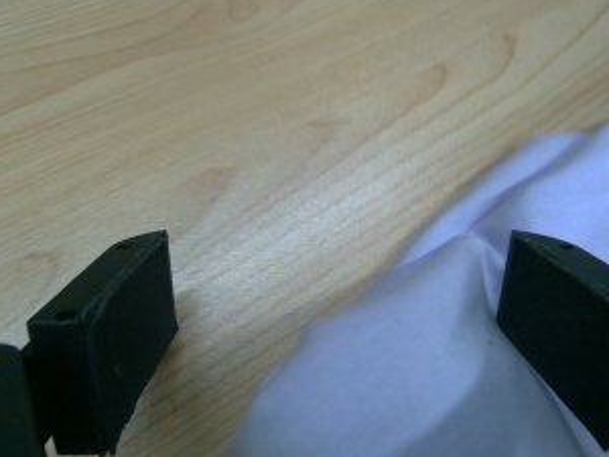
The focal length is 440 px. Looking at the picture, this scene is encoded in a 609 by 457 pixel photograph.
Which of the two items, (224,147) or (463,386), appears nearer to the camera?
(463,386)

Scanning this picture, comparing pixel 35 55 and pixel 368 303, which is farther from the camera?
pixel 35 55

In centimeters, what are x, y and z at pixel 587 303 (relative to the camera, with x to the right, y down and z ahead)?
(4.6, 1.2, 7.3)

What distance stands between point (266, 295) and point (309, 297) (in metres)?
0.01

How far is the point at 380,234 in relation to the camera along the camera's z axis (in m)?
0.12

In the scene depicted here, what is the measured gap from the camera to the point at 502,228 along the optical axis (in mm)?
109

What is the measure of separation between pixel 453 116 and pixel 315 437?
0.351 feet

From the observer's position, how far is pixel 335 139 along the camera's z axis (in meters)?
0.13

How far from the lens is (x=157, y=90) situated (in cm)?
13.5

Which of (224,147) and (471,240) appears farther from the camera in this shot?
(224,147)

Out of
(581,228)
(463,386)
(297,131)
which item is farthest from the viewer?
(297,131)

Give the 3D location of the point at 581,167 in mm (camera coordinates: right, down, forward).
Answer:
(80, -18, 129)

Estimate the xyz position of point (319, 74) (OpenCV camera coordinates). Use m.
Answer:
(0.005, -0.050, 0.145)

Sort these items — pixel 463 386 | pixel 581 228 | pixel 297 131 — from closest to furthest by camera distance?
pixel 463 386 → pixel 581 228 → pixel 297 131

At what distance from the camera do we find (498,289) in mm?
101

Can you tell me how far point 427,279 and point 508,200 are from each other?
0.118 feet

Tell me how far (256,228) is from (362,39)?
82 mm

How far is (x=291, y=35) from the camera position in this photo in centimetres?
15.1

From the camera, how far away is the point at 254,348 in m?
0.10

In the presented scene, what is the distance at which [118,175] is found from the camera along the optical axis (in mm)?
120

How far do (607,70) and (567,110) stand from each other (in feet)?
0.10

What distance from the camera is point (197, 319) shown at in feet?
0.35

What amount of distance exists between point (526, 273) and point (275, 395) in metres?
0.06
